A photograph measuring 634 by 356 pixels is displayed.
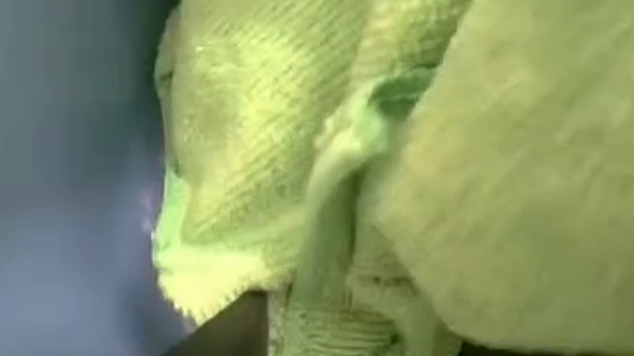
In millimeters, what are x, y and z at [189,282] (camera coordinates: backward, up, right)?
(-117, -22, -27)

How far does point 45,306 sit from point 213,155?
6.7 centimetres

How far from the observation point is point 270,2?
4.16 inches

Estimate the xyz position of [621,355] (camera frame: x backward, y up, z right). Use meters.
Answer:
(-0.068, -0.022, 0.038)

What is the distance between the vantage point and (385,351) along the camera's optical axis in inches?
4.06

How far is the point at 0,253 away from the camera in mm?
135

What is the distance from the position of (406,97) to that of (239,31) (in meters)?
0.04

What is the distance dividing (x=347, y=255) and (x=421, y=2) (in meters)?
0.04

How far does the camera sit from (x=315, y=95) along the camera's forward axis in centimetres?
10.3

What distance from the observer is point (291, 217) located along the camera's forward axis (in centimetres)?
10.7

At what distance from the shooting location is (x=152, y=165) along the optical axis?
0.15m

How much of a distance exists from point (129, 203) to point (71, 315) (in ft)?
0.11

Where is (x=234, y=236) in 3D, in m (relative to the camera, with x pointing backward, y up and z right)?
(-0.114, -0.012, -0.017)

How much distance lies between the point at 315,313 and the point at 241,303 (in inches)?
0.61

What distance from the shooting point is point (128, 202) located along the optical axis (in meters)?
0.15

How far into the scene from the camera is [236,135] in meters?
0.11

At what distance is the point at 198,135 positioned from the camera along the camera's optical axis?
4.73 inches
